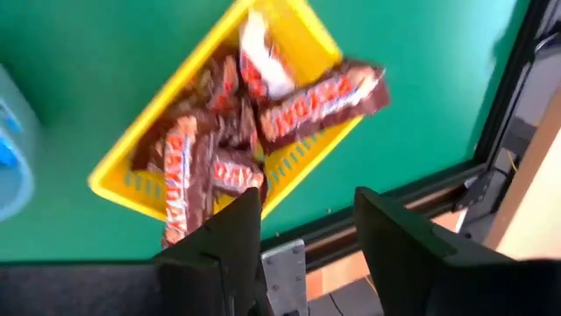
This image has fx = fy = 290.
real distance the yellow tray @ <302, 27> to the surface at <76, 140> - 0.166 meters
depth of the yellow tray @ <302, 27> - 0.163 meters
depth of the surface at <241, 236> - 0.073 meters
